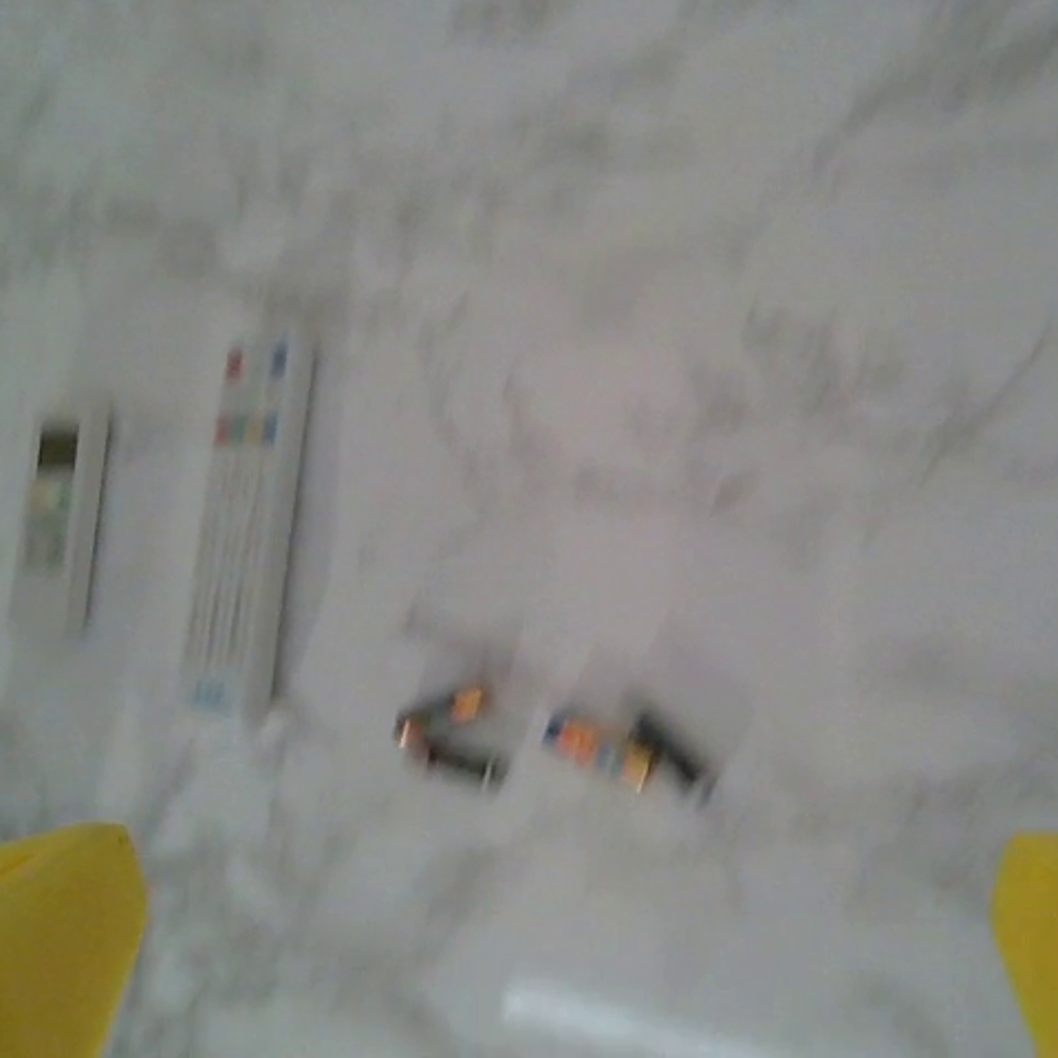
Sorting the long remote control and the batteries by pixel row counted from the top, largest first, which ends up first in the list: the long remote control or the batteries? Answer: the batteries
To pan the camera from the batteries toward the long remote control, which way should it turn, right or left? Answer: left
Suppose the image were accidentally flipped horizontally. Would the long remote control then show up to the right or left of the batteries? Answer: right
